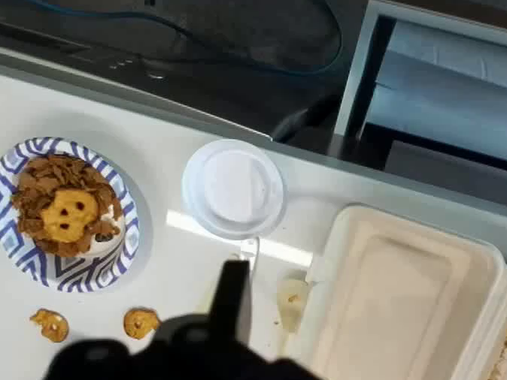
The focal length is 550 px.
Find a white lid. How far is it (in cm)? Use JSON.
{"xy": [233, 194], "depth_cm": 50.4}
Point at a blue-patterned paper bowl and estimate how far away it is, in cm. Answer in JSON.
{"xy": [83, 274], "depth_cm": 53.6}
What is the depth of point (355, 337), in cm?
52.7
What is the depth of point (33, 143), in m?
0.489
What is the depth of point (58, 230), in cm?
53.4
